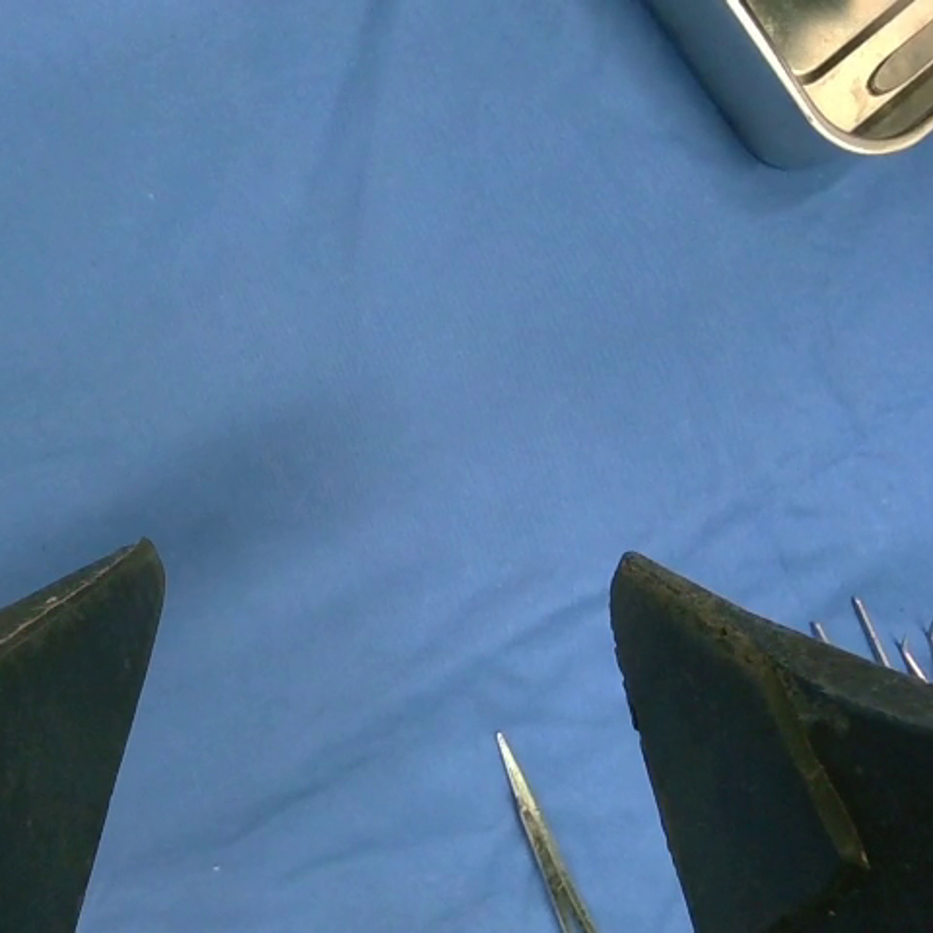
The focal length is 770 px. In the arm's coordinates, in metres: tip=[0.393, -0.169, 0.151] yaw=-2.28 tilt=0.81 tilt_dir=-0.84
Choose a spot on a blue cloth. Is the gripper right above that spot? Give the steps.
Blue cloth: pixel (411, 311)
Where the gripper would land: (339, 499)
Gap right in the image ≈ 0.026 m
Gap up in the image ≈ 0.067 m
Image right, in the arm's axes = (cos(yaw), sin(yaw)) = (cos(-2.28), sin(-2.28)) = (-0.651, -0.759)
Image up, in the arm's axes = (-sin(yaw), cos(yaw)) = (0.759, -0.651)
Move = gap right × image right + gap up × image up = 0.026 × (-0.651, -0.759) + 0.067 × (0.759, -0.651) = (0.034, -0.063) m
New position = tip + move = (0.393, -0.169) + (0.034, -0.063) = (0.427, -0.232) m
Distance to move = √(0.034² + (-0.063)²) = 0.072 m
Lined up (within 0.02 m)? 0.072 ≥ 0.02, so no
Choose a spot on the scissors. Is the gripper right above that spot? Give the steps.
Scissors: pixel (562, 898)
Where the gripper would land: (339, 499)
Gap right in the image ≈ 0.087 m
Gap up in the image ≈ -0.160 m
Image right, in the arm's axes = (cos(yaw), sin(yaw)) = (cos(-2.28), sin(-2.28)) = (-0.651, -0.759)
Image up, in the arm's axes = (-sin(yaw), cos(yaw)) = (0.759, -0.651)
Move = gap right × image right + gap up × image up = 0.087 × (-0.651, -0.759) + (-0.160) × (0.759, -0.651) = (-0.178, 0.038) m
New position = tip + move = (0.393, -0.169) + (-0.178, 0.038) = (0.215, -0.131) m
Distance to move = √((-0.178)² + 0.038²) = 0.182 m
Lined up (within 0.02 m)? 0.182 ≥ 0.02, so no
